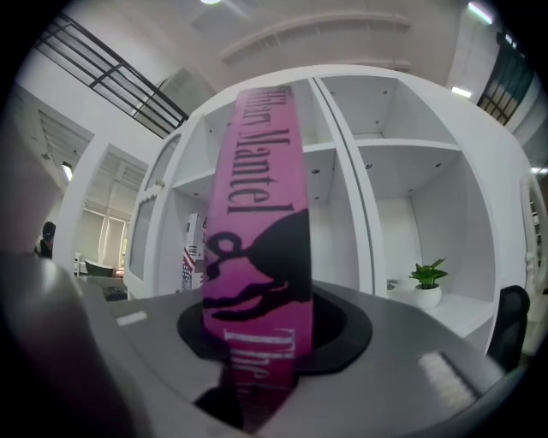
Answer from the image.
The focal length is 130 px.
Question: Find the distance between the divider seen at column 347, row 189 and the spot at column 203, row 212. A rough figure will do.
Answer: 38 centimetres.

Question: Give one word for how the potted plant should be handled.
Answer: gently

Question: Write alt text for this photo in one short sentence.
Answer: A wide-angle view shows a pink book standing upright in front of white shelves.

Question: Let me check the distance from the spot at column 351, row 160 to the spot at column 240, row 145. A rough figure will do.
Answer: 16 centimetres.

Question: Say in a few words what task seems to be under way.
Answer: gripping and moving a book

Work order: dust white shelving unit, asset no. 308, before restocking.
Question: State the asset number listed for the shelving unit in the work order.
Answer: asset no. 308

